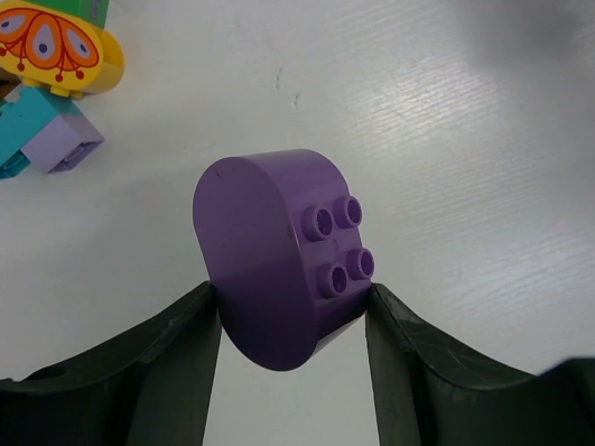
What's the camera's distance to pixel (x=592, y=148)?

Close to 28.4 cm.

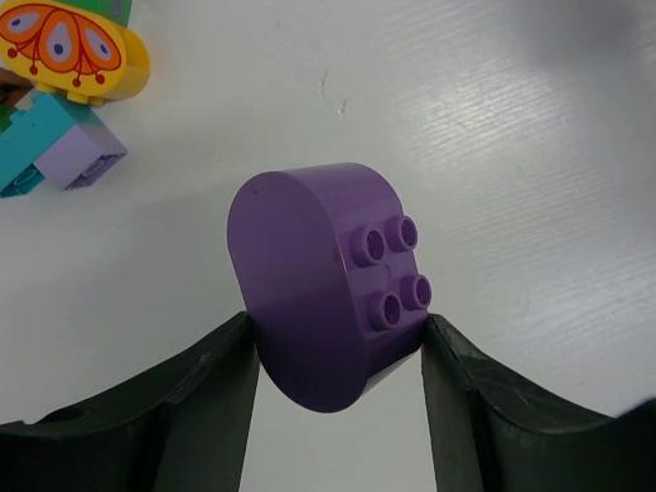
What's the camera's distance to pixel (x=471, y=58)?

Close to 27.1 cm.

